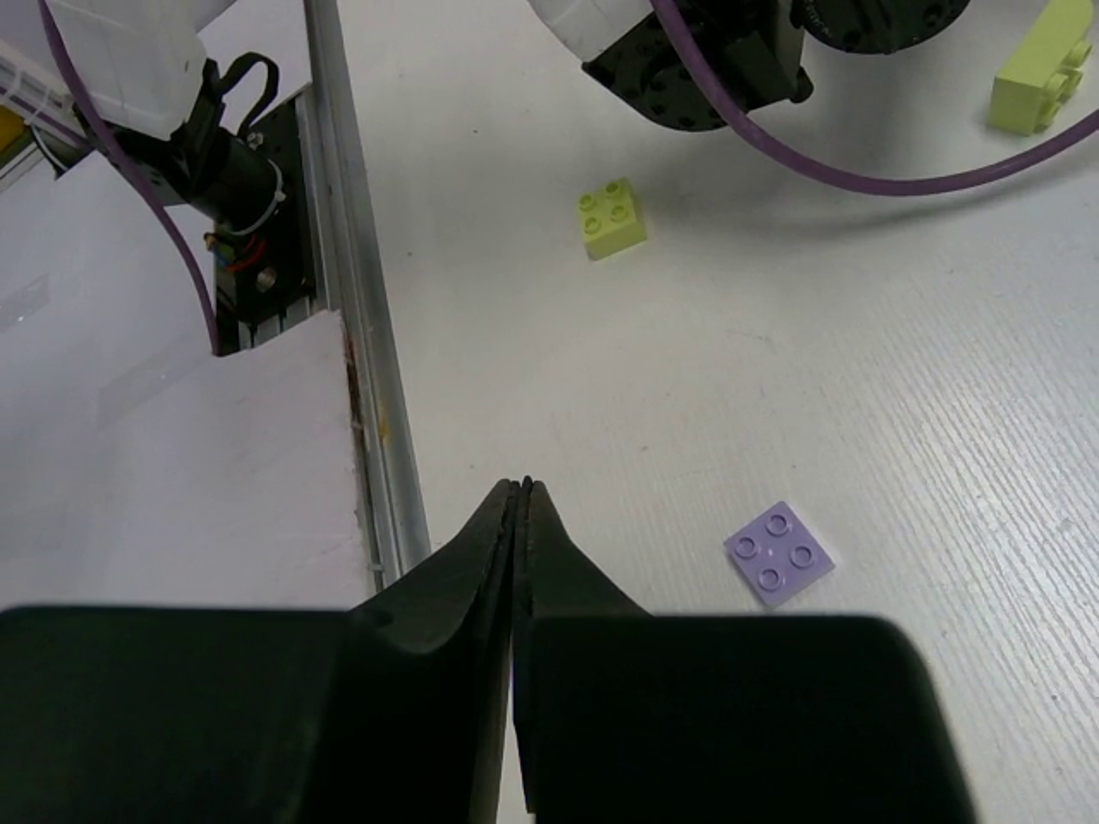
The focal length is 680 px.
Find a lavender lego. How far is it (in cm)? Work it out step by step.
Location: (780, 555)
Edge pixels: (753, 519), (804, 588)
Apparent size = sqrt((804 - 753)**2 + (588 - 519)**2) = 86 px
True size ~ 3.4 cm
Depth = focal length * true size / apparent size = 680 * 3.4 / 86 = 26.9 cm
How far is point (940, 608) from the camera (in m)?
0.261
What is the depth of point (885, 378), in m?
0.296
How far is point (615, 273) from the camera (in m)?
0.376
